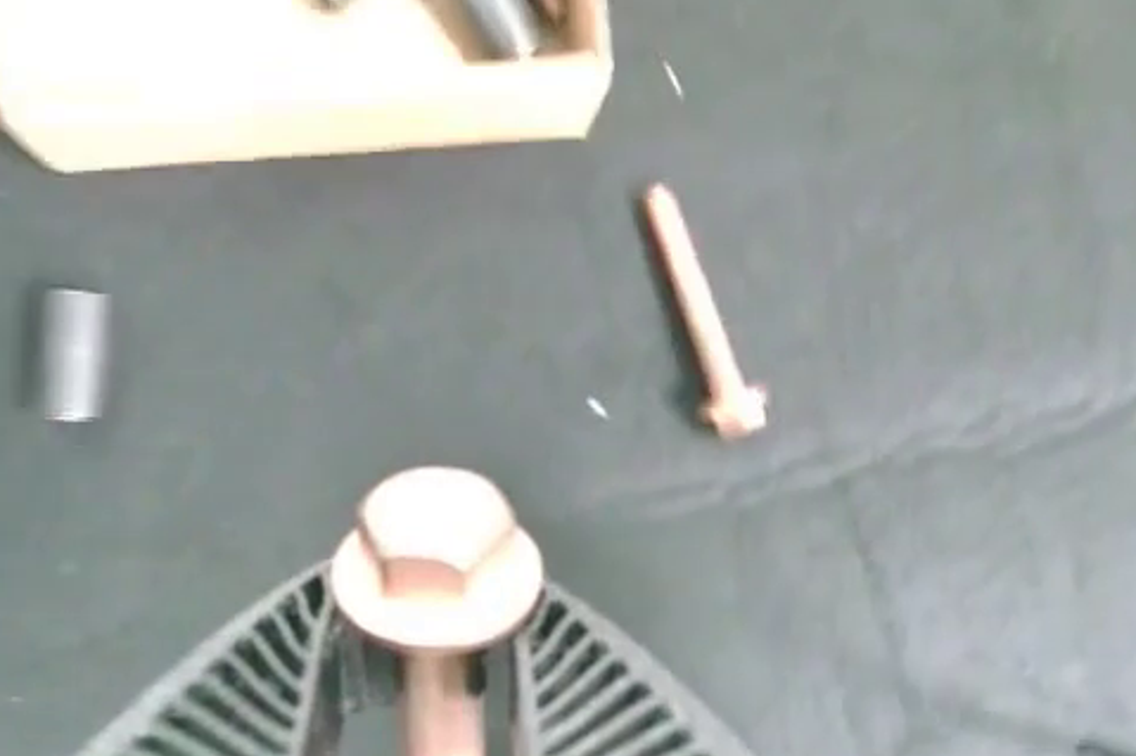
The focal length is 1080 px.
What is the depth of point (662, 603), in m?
0.287
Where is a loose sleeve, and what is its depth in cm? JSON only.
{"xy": [72, 351], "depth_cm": 28.1}
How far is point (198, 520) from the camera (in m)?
0.290
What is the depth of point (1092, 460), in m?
0.301
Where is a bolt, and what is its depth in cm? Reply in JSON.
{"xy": [442, 707], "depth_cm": 11.6}
